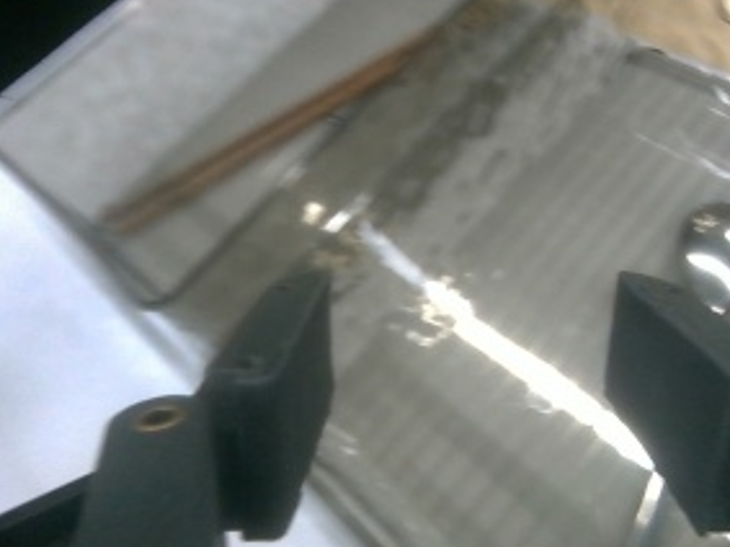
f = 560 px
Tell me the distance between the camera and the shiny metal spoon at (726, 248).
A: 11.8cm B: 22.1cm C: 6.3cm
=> B
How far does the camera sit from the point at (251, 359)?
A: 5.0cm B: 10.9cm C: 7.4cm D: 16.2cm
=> C
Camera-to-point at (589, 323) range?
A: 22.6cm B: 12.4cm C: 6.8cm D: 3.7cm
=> A
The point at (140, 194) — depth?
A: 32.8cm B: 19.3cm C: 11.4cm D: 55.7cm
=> A
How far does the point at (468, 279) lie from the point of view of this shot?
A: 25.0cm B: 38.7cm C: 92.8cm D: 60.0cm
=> A
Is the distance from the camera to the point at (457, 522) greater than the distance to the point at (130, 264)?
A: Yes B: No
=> B
